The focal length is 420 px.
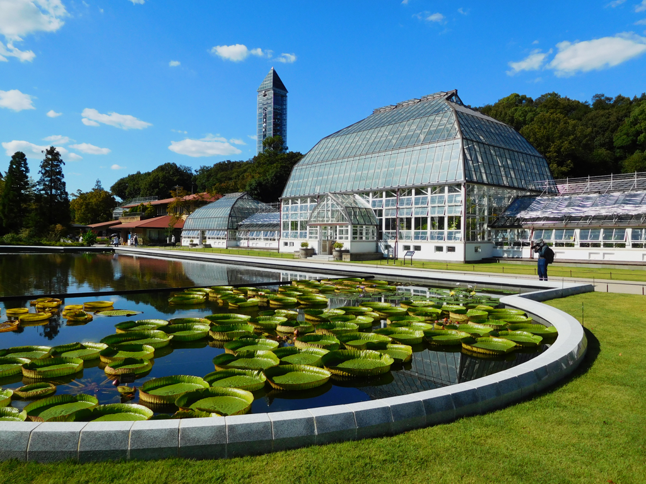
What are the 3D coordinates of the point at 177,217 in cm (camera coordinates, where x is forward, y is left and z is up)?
(7369, 2575, 441)

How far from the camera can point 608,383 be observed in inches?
263

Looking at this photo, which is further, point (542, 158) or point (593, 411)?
point (542, 158)

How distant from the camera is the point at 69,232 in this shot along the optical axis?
6875cm

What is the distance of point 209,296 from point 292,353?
25.9 ft

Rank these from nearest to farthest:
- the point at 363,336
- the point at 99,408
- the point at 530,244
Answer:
the point at 99,408 → the point at 363,336 → the point at 530,244

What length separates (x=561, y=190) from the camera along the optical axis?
41938 millimetres

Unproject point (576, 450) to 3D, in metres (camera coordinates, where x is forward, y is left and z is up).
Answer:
(4.66, -2.84, -2.33)

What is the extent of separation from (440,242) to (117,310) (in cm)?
2806

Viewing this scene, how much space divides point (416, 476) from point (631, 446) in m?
2.62

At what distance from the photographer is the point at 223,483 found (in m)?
3.97

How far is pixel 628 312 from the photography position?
39.6ft

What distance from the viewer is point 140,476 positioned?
4.05 m

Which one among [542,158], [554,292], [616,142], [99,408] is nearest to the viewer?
[99,408]

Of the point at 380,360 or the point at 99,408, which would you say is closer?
the point at 99,408

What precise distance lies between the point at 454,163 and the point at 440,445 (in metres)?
33.4

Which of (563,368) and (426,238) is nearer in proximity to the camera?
(563,368)

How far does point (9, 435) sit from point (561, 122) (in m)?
73.6

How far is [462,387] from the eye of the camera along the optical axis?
5715mm

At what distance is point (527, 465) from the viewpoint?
172 inches

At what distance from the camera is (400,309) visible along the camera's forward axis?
12188mm

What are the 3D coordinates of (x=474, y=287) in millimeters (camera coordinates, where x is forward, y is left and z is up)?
(18328, -6682, -1987)

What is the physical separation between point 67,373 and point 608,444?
7989mm
